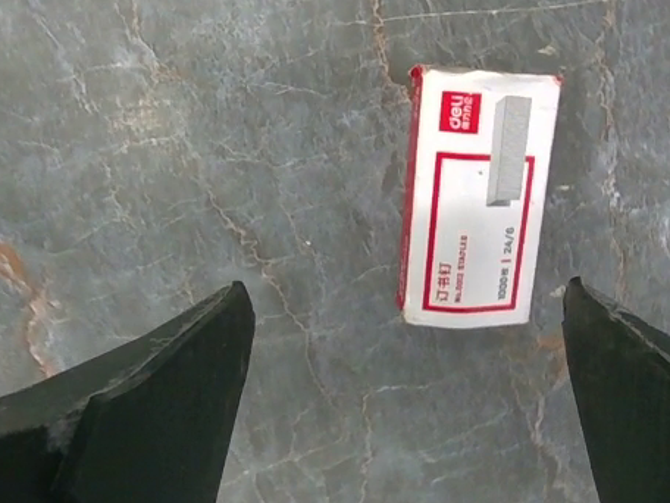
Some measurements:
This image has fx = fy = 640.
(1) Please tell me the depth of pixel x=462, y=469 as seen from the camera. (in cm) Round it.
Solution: 21 cm
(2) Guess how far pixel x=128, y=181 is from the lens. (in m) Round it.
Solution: 0.17 m
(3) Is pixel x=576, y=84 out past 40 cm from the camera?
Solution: No
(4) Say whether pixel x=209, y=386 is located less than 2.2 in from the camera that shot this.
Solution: No
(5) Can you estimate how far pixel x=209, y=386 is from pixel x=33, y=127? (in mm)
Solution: 90 mm
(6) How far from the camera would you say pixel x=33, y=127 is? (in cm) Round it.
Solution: 17 cm
